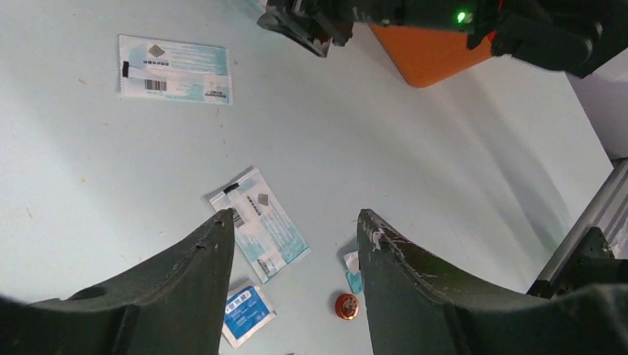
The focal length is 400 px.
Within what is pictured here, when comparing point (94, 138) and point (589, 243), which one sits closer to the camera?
point (94, 138)

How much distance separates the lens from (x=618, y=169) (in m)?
0.765

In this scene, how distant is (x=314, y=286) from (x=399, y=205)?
0.149 m

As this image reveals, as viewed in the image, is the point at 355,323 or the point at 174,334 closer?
the point at 174,334

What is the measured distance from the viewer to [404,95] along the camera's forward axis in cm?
51.5

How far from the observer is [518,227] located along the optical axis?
22.98 inches

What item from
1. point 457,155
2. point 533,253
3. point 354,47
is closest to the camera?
point 354,47

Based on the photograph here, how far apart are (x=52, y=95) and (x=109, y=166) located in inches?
2.88

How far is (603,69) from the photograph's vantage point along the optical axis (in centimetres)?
25.9

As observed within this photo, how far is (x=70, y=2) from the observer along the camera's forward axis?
1.088 ft

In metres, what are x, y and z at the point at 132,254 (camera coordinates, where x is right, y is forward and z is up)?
(-0.152, 0.326, -0.064)

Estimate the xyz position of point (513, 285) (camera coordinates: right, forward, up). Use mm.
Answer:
(275, 558, -149)

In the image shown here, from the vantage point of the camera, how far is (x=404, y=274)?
0.282ft

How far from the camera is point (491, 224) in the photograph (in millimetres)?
556

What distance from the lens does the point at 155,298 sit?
0.226 feet

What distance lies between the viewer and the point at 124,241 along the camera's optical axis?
324mm

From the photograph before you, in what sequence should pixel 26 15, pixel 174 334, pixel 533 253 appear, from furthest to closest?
pixel 533 253, pixel 26 15, pixel 174 334

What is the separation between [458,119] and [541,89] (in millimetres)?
230

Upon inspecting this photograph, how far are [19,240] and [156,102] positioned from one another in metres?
0.156

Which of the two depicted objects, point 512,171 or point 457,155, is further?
point 512,171

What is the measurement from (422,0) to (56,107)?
297mm

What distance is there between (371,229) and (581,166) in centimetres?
73.2

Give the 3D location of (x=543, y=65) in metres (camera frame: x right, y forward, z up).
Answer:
(0.145, 0.252, 0.071)
